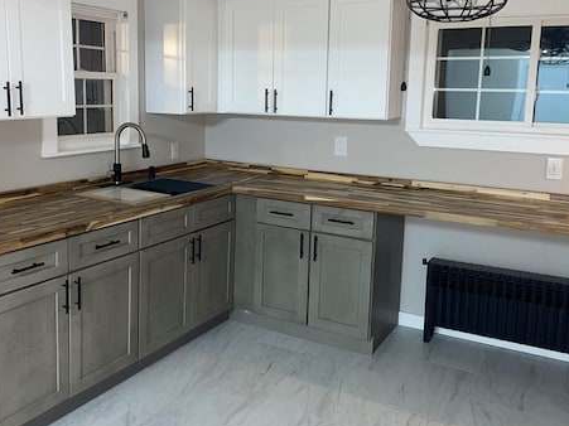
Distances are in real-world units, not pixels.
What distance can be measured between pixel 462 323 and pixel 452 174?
2.92 ft

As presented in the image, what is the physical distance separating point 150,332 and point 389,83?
193cm

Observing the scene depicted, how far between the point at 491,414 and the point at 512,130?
155 centimetres

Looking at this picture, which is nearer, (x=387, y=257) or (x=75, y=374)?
(x=75, y=374)

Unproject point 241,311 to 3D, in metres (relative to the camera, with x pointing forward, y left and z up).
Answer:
(3.87, 0.28, -0.63)

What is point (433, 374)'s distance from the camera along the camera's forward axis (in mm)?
3324

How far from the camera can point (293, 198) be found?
348cm

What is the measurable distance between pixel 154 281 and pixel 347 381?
115 centimetres

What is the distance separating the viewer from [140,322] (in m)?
3.07

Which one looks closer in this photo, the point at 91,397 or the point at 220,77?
the point at 91,397

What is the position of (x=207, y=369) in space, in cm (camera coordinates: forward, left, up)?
(325, 42, -85)

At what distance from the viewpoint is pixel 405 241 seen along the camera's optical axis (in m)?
3.85

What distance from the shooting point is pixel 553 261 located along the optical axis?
3.49m

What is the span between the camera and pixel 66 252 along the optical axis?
2.55 meters

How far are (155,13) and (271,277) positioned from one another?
5.91ft

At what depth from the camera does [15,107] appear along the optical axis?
2.58m

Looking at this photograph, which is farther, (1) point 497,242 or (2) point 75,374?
(1) point 497,242

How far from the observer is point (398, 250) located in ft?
12.3

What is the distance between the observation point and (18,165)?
3.00 metres

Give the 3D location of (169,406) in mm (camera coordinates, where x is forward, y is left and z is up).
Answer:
(2885, 552, -925)

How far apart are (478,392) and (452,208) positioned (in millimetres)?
952
